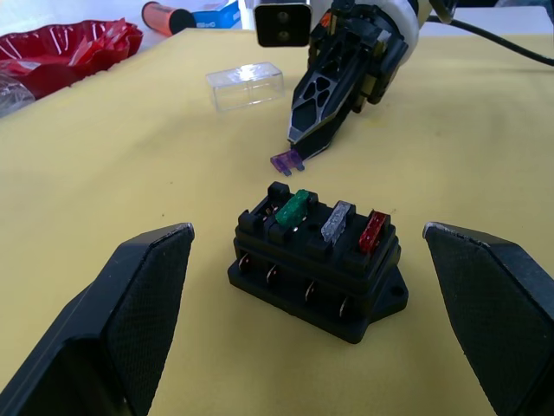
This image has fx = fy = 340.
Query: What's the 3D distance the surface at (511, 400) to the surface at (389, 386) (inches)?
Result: about 2.2 in
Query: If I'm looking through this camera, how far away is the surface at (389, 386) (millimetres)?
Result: about 117 mm
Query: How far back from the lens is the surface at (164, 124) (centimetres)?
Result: about 28.6 cm
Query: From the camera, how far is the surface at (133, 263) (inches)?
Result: about 2.7 in
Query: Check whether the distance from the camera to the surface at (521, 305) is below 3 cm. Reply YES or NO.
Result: NO
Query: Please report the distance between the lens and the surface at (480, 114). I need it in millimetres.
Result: about 254 mm
